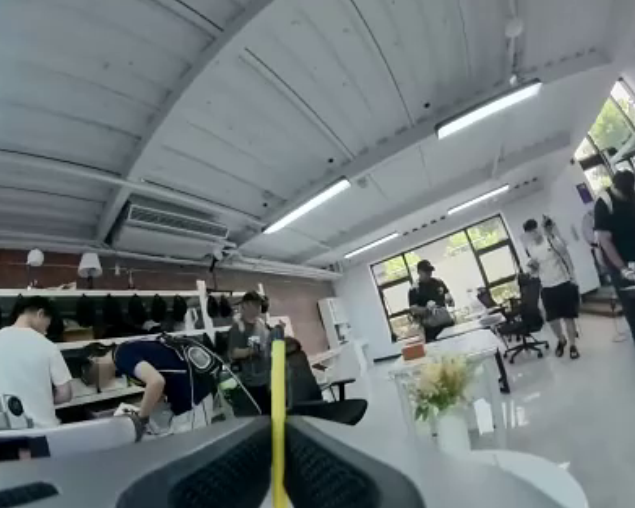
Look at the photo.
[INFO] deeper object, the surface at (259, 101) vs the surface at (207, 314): The surface at (207, 314).
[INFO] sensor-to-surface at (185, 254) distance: 3.08 m.
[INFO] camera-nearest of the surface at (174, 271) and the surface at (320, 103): The surface at (320, 103).
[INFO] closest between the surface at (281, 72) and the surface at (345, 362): The surface at (281, 72).
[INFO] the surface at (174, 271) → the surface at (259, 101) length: 2.37 m.
